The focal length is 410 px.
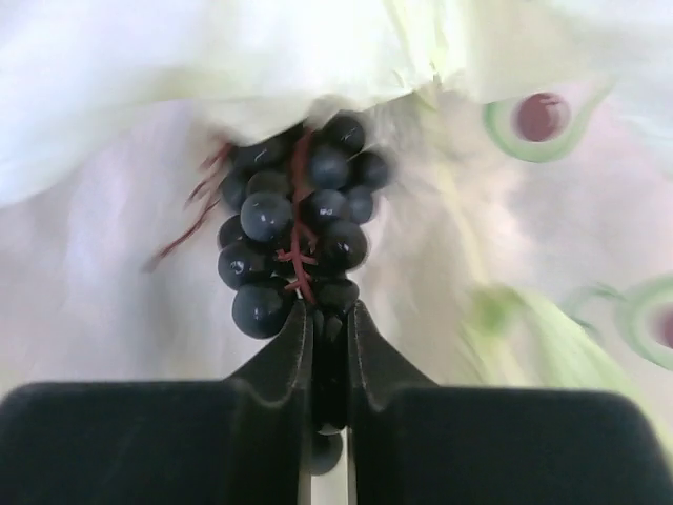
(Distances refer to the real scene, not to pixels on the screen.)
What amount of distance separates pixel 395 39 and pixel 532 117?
105 mm

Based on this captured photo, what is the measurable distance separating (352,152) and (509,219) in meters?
0.10

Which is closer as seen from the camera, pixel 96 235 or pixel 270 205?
pixel 270 205

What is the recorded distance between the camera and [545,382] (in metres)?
0.21

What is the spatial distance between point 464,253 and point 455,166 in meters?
0.04

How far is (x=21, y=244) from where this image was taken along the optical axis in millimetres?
184

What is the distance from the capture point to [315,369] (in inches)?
4.36

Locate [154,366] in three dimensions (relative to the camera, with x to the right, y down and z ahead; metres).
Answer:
(-0.085, 0.051, 0.190)

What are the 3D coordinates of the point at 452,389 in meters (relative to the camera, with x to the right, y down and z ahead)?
(0.009, 0.011, 0.034)

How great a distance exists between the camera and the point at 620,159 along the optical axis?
23.1 cm

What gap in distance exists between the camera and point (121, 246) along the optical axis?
19.0 centimetres

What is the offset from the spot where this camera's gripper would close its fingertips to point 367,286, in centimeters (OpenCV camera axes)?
(1.7, -0.4, 5.7)

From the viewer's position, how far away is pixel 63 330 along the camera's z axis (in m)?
0.18

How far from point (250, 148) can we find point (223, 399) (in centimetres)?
14.0

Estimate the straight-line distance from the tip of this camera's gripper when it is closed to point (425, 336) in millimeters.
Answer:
79

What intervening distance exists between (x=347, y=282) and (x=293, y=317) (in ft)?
0.09

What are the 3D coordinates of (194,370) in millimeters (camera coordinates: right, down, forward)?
(-67, 53, 193)

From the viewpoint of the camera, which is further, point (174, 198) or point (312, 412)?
point (174, 198)

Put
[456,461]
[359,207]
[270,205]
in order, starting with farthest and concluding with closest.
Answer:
[359,207] → [270,205] → [456,461]

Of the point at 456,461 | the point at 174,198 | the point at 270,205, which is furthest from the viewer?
the point at 174,198

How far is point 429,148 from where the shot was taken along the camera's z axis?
21.2 cm

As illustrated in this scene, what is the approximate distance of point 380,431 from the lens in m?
0.05

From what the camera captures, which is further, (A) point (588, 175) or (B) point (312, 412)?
(A) point (588, 175)

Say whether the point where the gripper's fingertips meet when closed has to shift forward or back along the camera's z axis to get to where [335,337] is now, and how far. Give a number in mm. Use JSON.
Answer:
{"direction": "back", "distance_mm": 26}

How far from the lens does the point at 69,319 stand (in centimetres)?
18.6

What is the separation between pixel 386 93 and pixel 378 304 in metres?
0.10

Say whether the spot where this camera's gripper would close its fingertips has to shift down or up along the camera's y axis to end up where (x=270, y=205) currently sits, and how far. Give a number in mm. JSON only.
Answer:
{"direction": "up", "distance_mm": 37}
